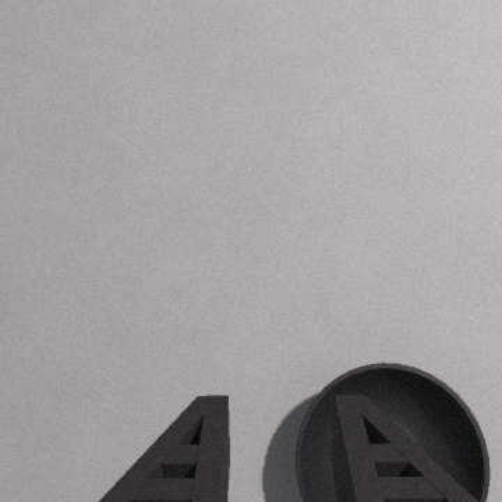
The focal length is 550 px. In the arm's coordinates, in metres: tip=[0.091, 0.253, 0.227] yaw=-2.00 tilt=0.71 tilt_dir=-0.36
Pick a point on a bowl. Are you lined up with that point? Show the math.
Bowl: pixel (412, 412)
Where the gripper would land if lowered vertically: (289, 419)
Error right in the picture ≈ 0.074 m
Error up in the picture ≈ 0.004 m
Picture right, in the arm's axes = (cos(yaw), sin(yaw)) = (cos(-2.00), sin(-2.00)) = (-0.416, -0.909)
Picture up, in the arm's axes = (-sin(yaw), cos(yaw)) = (0.909, -0.416)
Move = error right × picture right + error up × picture up = 0.074 × (-0.416, -0.909) + 0.004 × (0.909, -0.416) = (-0.027, -0.069) m
Target = tip + move = (0.091, 0.253) + (-0.027, -0.069) = (0.064, 0.184) m
Distance to move = √((-0.027)² + (-0.069)²) = 0.074 m
Lined up (within 0.02 m)? 0.074 ≥ 0.02, so no
